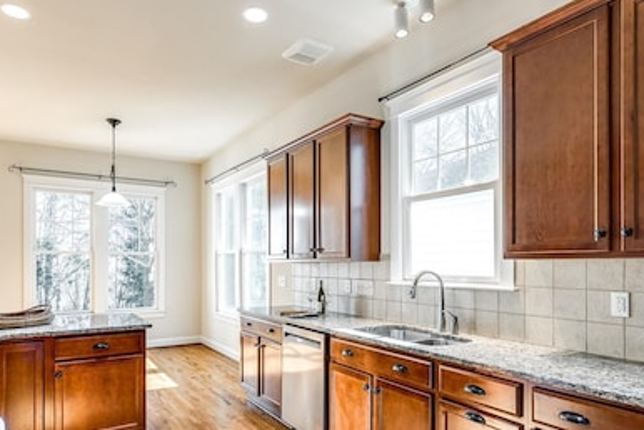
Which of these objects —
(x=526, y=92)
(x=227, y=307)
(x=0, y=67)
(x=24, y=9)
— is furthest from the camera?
(x=227, y=307)

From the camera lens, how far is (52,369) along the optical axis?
2663 millimetres

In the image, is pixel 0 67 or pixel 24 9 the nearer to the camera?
pixel 24 9

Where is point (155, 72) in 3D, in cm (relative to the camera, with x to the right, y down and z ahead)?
(-140, -118, 379)

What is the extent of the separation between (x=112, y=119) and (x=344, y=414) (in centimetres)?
398

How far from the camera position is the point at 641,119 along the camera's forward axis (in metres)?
1.81

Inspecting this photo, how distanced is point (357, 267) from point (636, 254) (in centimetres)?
211

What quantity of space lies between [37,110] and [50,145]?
4.65 feet

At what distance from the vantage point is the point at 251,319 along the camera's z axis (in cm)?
384

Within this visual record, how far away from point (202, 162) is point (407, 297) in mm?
4741

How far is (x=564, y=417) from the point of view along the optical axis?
1697 mm

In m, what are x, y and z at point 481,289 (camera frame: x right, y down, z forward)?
(0.90, 0.44, 2.66)

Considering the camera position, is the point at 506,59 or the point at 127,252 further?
the point at 127,252

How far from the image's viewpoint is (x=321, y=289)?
3.95 meters

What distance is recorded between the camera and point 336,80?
4.12 metres

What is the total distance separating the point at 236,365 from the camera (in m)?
5.40

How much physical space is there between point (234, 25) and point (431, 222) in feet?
6.17

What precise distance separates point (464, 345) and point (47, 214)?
18.4 ft

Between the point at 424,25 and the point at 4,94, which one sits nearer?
the point at 424,25

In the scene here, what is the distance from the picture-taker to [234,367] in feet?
17.5

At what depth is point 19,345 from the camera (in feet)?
8.45

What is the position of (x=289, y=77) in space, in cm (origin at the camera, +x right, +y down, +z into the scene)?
(-30, -118, 405)

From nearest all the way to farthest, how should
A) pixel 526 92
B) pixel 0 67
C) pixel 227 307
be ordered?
pixel 526 92, pixel 0 67, pixel 227 307
